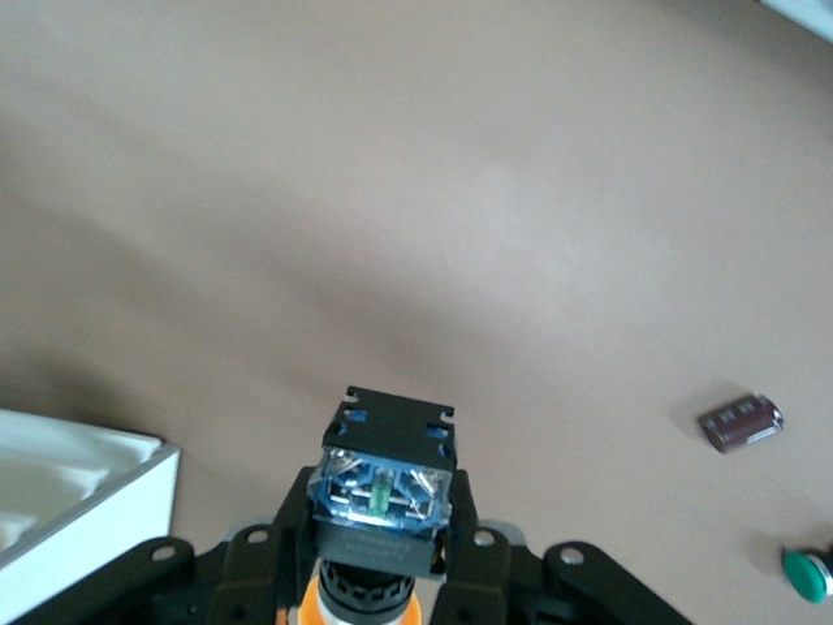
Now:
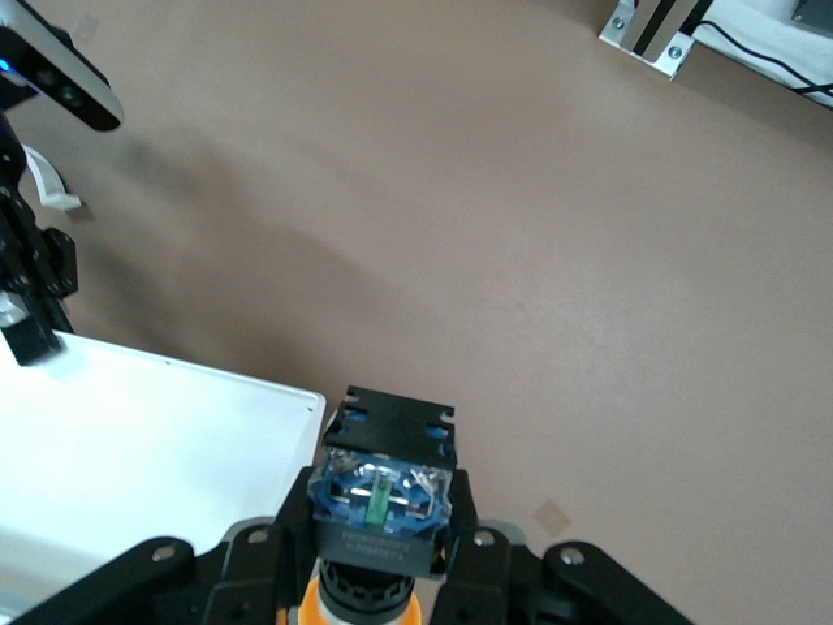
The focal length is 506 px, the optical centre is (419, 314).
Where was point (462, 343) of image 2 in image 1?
[256, 247]
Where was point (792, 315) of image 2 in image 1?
[613, 205]
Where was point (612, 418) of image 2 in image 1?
[418, 324]
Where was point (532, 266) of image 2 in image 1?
[329, 157]
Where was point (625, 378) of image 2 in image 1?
[432, 280]
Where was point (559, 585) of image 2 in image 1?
on the gripper
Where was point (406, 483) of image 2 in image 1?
moved
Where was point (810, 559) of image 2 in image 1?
[616, 459]
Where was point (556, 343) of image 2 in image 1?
[357, 244]
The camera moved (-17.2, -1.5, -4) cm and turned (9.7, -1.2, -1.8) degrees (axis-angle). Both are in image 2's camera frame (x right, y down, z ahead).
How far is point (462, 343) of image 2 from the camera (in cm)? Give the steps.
In image 1: (256, 247)
Lens distortion: small
Corrected for the turn = (256, 247) rotated by (-9.7, 1.2, 1.8) degrees = (270, 328)
Parallax in x = 270 - 462 = -192 px
Pixels from centre = 270 - 419 = -149 px
Depth = (focal length * move right - pixels from centre * move ahead) / parallax = (506 * (-17.2) - (-149) * (-4)) / (-192) = (-8703.2 - 596) / (-192) = -9299.2 / (-192) = 48.4 cm
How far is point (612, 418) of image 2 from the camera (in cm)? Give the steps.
In image 1: (418, 324)
Lens distortion: small
Corrected for the turn = (418, 324) rotated by (-9.7, 1.2, 1.8) degrees = (427, 411)
Parallax in x = 427 - 612 = -185 px
Pixels from centre = 427 - 419 = 8 px
Depth = (focal length * move right - pixels from centre * move ahead) / parallax = (506 * (-17.2) - 8 * (-4)) / (-185) = (-8703.2 - (-32)) / (-185) = -8671.2 / (-185) = 46.9 cm
